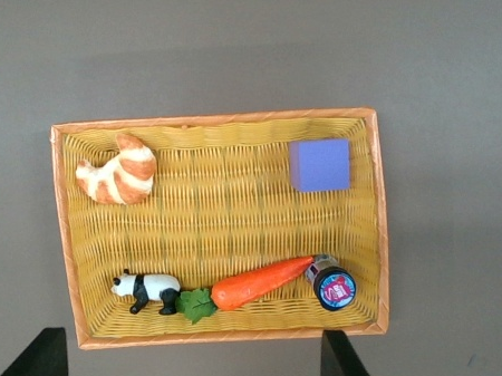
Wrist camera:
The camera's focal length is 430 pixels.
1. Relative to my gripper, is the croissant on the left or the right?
left
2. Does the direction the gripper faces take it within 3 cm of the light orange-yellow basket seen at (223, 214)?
yes
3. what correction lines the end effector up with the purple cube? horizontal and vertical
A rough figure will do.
right 13 cm; up 7 cm
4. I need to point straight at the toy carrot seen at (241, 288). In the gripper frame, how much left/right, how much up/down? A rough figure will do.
right 4 cm; down 10 cm
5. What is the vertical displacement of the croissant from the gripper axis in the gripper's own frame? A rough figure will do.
up 4 cm
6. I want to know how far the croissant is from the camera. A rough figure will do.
54 cm
